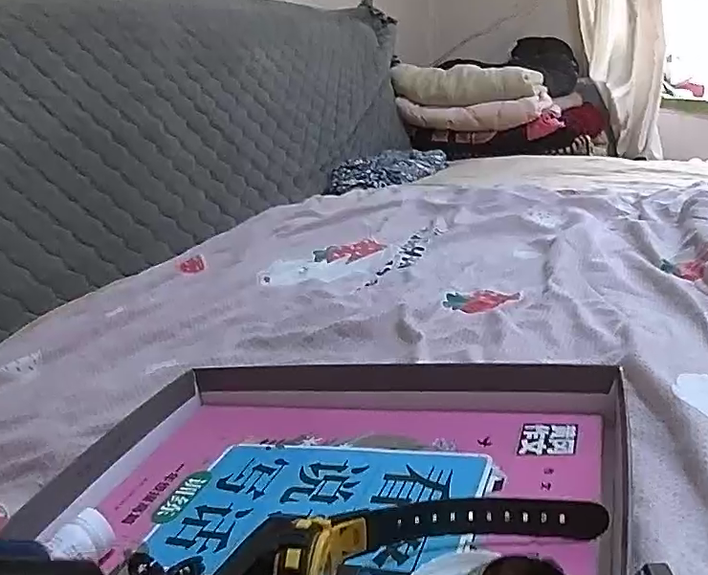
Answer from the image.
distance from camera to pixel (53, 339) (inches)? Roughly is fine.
About 26 in.
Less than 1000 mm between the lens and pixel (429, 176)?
Nope.
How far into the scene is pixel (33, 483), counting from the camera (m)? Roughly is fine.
About 0.37 m.
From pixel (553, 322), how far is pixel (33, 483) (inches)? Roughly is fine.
About 17 in.
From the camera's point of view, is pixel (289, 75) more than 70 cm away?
Yep.
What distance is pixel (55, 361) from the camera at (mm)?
About 583 mm.
